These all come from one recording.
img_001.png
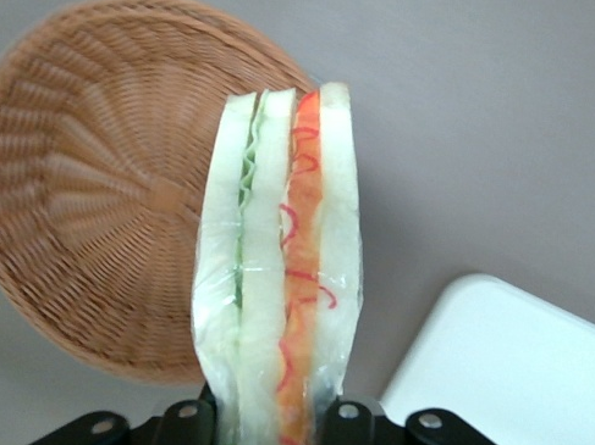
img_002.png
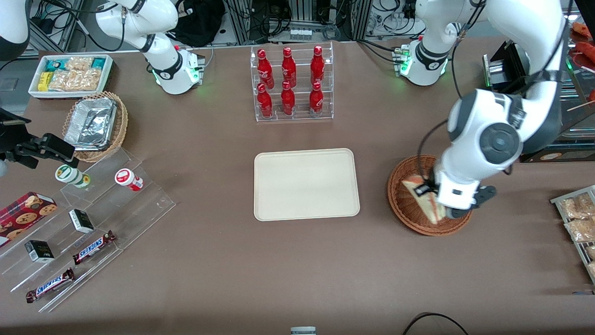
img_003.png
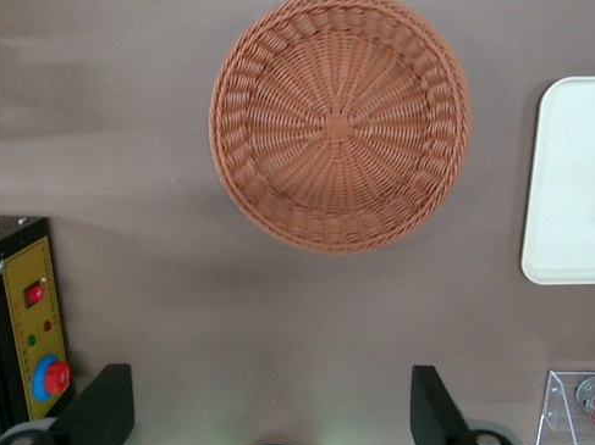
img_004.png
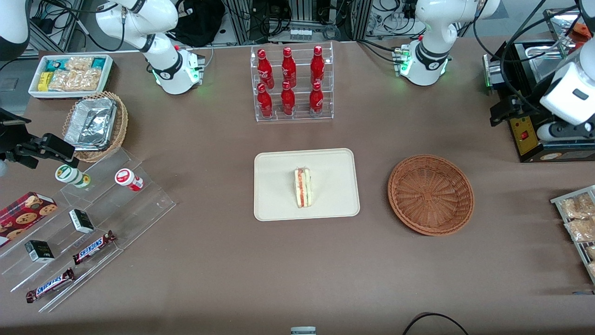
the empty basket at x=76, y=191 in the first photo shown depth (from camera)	15.8 inches.
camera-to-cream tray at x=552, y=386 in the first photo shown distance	16.3 inches.
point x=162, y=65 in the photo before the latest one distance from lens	22.6 inches.
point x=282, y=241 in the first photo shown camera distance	5.3 inches.
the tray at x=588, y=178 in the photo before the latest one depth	23.0 inches.
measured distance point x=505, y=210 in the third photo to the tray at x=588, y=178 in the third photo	4.2 inches.
